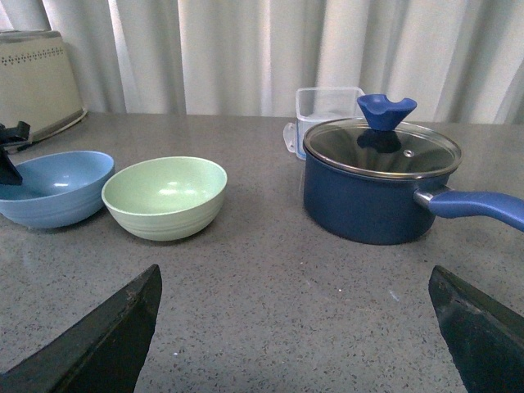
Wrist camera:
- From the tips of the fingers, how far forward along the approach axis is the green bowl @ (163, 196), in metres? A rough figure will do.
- About 0.29 m, forward only.
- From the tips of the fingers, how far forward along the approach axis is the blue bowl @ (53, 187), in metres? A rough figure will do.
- About 0.31 m, forward only.
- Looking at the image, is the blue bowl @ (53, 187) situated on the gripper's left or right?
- The answer is left.
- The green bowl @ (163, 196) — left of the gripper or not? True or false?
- true
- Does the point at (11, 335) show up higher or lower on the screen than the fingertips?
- In the frame, the point at (11, 335) appears lower than the fingertips.
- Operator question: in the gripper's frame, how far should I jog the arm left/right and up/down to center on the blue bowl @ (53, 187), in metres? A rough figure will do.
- Shift 0.29 m left and 0.13 m down.
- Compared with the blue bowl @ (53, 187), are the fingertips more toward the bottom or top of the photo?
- The fingertips are nearer the bottom of the photo than the blue bowl @ (53, 187).
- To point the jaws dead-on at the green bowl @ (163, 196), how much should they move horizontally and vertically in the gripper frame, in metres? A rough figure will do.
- Move 0.14 m left and 0.14 m down.
